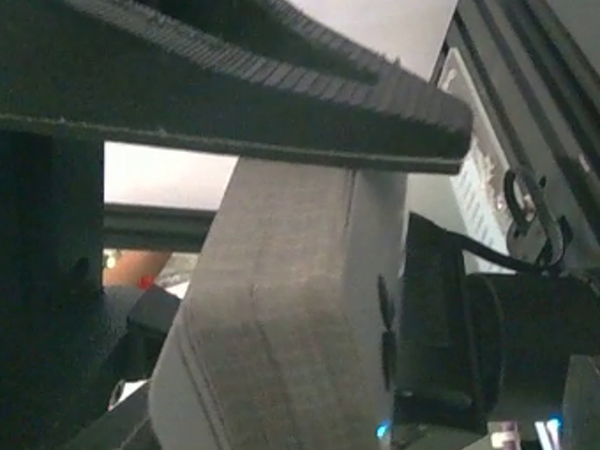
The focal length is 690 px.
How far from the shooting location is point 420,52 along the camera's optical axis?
0.56 m

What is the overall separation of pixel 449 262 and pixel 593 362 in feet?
0.62

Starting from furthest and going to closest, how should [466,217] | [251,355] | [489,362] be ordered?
[466,217]
[489,362]
[251,355]

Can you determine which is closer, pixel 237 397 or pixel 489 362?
pixel 237 397

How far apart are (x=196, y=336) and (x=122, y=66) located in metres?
0.04

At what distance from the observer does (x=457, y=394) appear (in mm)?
252

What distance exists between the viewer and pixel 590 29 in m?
0.34

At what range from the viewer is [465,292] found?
0.28 metres

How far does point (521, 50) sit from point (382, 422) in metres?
0.37

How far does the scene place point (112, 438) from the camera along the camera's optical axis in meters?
0.07

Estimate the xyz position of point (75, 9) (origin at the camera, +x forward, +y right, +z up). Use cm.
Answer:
(8.2, -2.6, 2.5)

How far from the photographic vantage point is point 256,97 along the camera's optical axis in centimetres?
8.6

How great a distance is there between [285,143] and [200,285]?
0.96 inches

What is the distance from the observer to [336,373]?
7.2 cm

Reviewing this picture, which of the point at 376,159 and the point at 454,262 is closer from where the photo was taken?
the point at 376,159

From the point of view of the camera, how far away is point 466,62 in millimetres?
492

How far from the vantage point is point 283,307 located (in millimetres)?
70

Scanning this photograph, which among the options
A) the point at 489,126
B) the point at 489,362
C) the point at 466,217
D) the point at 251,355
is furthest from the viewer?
the point at 466,217

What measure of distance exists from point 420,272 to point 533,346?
0.06 m

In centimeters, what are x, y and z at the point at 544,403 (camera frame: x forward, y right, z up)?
(27.8, 9.9, -7.2)

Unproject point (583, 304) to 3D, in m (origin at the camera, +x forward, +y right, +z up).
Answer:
(0.284, 0.119, -0.034)
